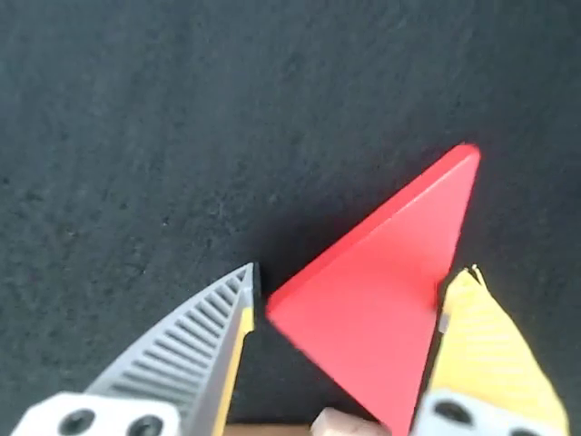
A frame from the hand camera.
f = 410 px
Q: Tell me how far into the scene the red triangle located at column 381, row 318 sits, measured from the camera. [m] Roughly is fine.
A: 0.12 m
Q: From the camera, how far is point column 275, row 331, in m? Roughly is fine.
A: 0.13 m
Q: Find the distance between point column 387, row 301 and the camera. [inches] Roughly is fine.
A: 5 in
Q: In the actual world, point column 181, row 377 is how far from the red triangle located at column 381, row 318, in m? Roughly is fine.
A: 0.06 m
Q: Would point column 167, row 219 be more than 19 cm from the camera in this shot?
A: No
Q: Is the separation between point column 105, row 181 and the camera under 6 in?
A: Yes
